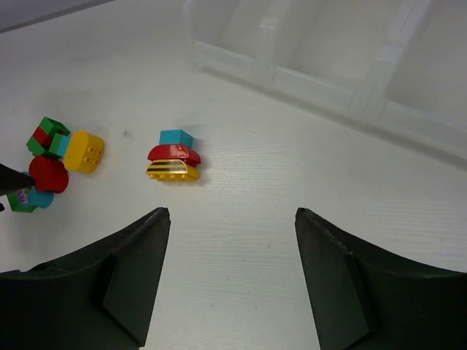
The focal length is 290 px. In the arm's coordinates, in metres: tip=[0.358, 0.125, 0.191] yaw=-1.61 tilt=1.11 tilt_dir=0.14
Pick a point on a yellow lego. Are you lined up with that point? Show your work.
Yellow lego: at (85, 149)
Where the gripper would land, going straight down: (292, 228)
Gap right in the picture ≈ -0.291 m
Gap up in the picture ≈ 0.115 m
Picture right, in the arm's axes = (cos(yaw), sin(yaw)) = (cos(-1.61), sin(-1.61)) = (-0.039, -0.999)
Picture up, in the arm's axes = (-sin(yaw), cos(yaw)) = (0.999, -0.039)
Move = gap right × picture right + gap up × picture up = -0.291 × (-0.039, -0.999) + 0.115 × (0.999, -0.039) = (0.126, 0.286) m
Target = tip + move = (0.358, 0.125) + (0.126, 0.286) = (0.484, 0.411) m
Length of the move = √(0.126² + 0.286²) = 0.313 m
Lined up (within 0.02 m)? 0.313 ≥ 0.02, so no
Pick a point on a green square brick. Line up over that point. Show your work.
Green square brick: at (51, 127)
Where the gripper would land, going straight down: (292, 228)
Gap right in the picture ≈ -0.370 m
Gap up in the picture ≈ 0.162 m
Picture right, in the arm's axes = (cos(yaw), sin(yaw)) = (cos(-1.61), sin(-1.61)) = (-0.039, -0.999)
Picture up, in the arm's axes = (-sin(yaw), cos(yaw)) = (0.999, -0.039)
Move = gap right × picture right + gap up × picture up = -0.370 × (-0.039, -0.999) + 0.162 × (0.999, -0.039) = (0.176, 0.363) m
Target = tip + move = (0.358, 0.125) + (0.176, 0.363) = (0.534, 0.488) m
Length of the move = √(0.176² + 0.363²) = 0.403 m
Lined up to begin with (within 0.02 m)? 0.403 ≥ 0.02, so no
